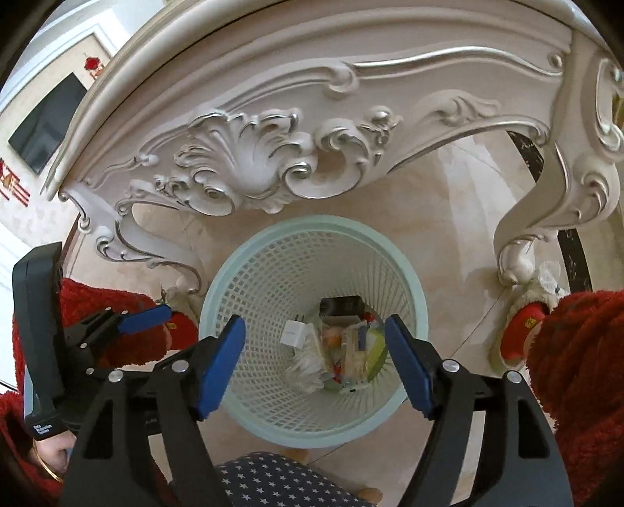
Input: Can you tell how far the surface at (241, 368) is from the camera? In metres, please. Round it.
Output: 0.27 m
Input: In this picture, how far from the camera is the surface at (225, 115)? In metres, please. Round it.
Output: 0.14 m
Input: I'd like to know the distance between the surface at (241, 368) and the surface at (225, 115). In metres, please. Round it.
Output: 0.28 m
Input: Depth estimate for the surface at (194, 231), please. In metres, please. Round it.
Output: 0.71 m
